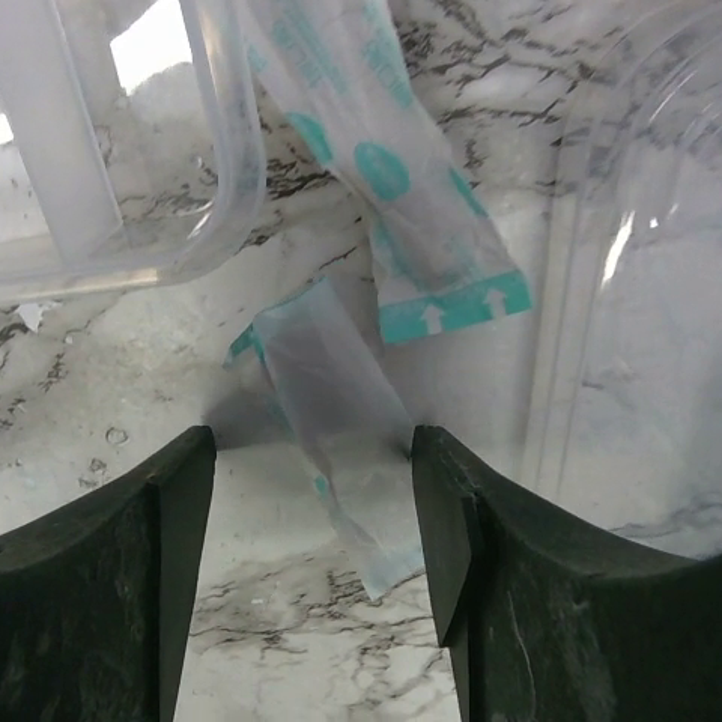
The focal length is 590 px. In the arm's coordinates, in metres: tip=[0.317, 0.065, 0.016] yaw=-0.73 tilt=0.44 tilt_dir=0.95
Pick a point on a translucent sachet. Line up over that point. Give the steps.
Translucent sachet: at (337, 421)
Where the gripper would land: (312, 436)
Error right in the image ≈ 0.006 m
Error up in the image ≈ 0.005 m
Image right, in the arm's axes = (cos(yaw), sin(yaw)) = (cos(-0.73), sin(-0.73)) = (0.745, -0.667)
Image up, in the arm's axes = (-sin(yaw), cos(yaw)) = (0.667, 0.745)
Move = error right × image right + error up × image up = 0.006 × (0.745, -0.667) + 0.005 × (0.667, 0.745) = (0.008, 0.000) m
Goal = tip + move = (0.317, 0.065) + (0.008, 0.000) = (0.325, 0.065) m
Distance to move = √(0.008² + 0.000²) = 0.008 m
Lined up already (within 0.02 m)? 0.008 < 0.02, so yes
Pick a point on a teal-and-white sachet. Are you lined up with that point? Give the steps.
Teal-and-white sachet: at (412, 196)
Where the gripper would land: (312, 436)
Error right in the image ≈ 0.021 m
Error up in the image ≈ 0.062 m
Image right, in the arm's axes = (cos(yaw), sin(yaw)) = (cos(-0.73), sin(-0.73)) = (0.745, -0.667)
Image up, in the arm's axes = (-sin(yaw), cos(yaw)) = (0.667, 0.745)
Move = error right × image right + error up × image up = 0.021 × (0.745, -0.667) + 0.062 × (0.667, 0.745) = (0.057, 0.032) m
Goal = tip + move = (0.317, 0.065) + (0.057, 0.032) = (0.374, 0.097) m
Distance to move = √(0.057² + 0.032²) = 0.065 m
Lined up (within 0.02 m)? 0.065 ≥ 0.02, so no
